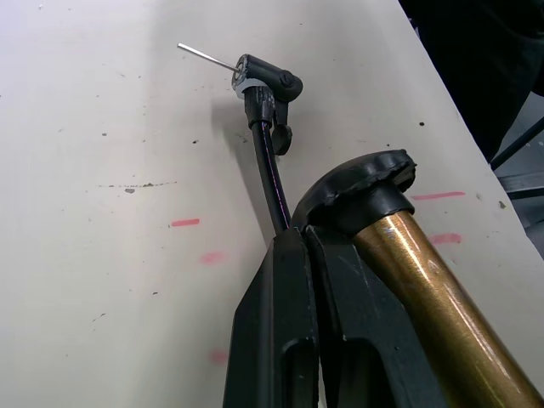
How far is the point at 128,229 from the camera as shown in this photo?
12.9 centimetres

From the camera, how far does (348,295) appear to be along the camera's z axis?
0.07m

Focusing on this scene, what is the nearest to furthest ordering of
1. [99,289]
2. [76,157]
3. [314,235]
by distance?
[314,235] → [99,289] → [76,157]

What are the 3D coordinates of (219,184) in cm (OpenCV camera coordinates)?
(-2.3, -0.7, 14.0)

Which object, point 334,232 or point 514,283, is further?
point 514,283

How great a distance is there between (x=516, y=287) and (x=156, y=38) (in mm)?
208

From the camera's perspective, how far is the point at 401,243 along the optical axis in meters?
0.09

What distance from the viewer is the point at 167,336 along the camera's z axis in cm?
10.9

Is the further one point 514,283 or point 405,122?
point 405,122

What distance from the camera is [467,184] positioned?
5.54 inches

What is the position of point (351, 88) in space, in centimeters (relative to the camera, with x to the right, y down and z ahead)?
(3.9, -5.7, 16.9)

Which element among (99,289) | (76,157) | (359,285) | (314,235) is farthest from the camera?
(76,157)

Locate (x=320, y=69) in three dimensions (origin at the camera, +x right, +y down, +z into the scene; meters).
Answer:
(0.025, -0.069, 0.177)

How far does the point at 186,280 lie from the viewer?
0.390 ft

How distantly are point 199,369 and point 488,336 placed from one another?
8.1 centimetres

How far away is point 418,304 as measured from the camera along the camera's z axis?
0.08 meters

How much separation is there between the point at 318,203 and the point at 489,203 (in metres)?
0.09

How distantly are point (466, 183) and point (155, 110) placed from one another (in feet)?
0.47

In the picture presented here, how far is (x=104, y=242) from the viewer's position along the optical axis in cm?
12.6

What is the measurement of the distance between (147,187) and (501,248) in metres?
0.14

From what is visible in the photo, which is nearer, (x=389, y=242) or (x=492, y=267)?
(x=389, y=242)

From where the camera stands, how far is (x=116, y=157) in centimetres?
14.8

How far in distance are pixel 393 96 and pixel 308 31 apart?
0.07 metres
